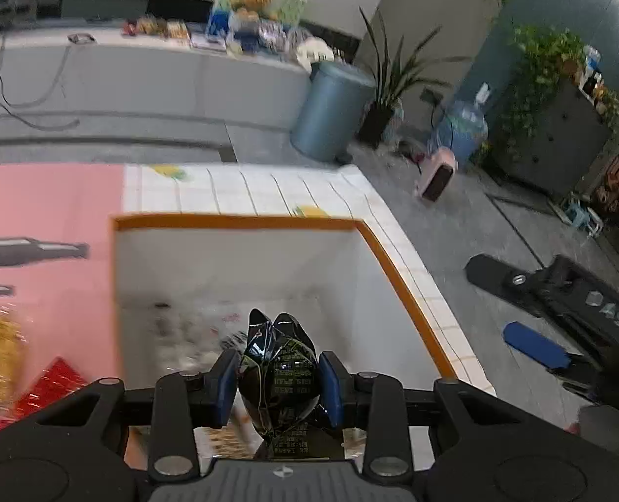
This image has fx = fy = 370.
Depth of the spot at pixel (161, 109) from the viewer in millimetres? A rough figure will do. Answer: 1299 millimetres.
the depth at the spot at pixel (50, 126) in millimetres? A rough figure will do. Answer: 1061 millimetres.
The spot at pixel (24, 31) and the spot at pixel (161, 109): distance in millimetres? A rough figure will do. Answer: 752 millimetres.
